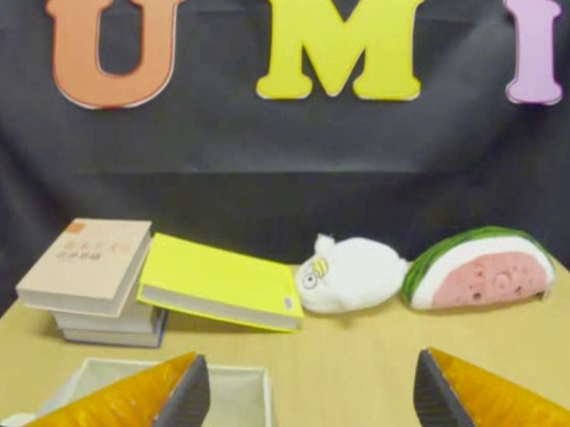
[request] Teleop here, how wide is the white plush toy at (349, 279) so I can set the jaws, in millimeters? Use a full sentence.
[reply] In reality, the white plush toy at (349, 279) is 185 mm wide.
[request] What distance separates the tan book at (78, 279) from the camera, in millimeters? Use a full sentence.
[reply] The estimated depth of the tan book at (78, 279) from the camera is 525 mm.
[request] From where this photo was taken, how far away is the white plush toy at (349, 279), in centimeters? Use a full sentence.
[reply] The distance from the camera to the white plush toy at (349, 279) is 66.6 cm.
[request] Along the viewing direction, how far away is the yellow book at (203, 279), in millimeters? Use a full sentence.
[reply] Measured from the camera, the yellow book at (203, 279) is 617 mm away.
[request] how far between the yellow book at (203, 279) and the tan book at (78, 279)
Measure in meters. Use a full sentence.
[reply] The direct distance between the yellow book at (203, 279) and the tan book at (78, 279) works out to 0.190 m.
